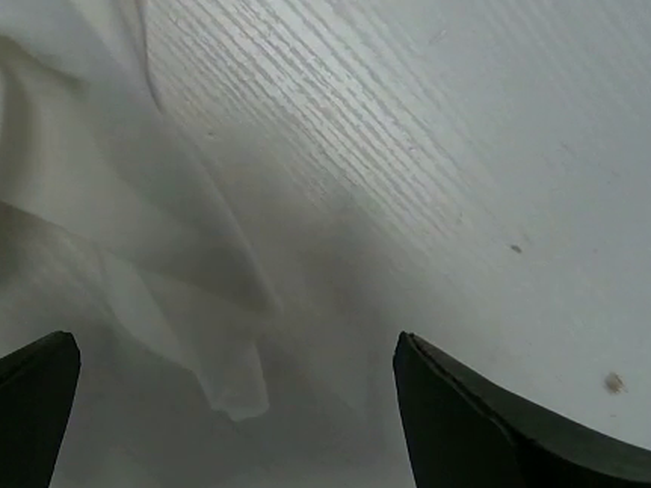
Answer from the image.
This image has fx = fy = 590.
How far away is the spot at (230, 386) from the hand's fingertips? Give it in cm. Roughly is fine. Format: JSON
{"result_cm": 4}
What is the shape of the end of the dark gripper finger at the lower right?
The finger narrows to a blunt point at its end.
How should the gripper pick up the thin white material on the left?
It should pinch a raised fold gently and lift slowly, so as not to pull or tear the thin material.
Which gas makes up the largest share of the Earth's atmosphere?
Nitrogen makes up the largest share of the Earth's atmosphere.
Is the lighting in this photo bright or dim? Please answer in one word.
Dim
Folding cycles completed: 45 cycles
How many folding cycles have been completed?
A total of 45 folding cycles have been completed.
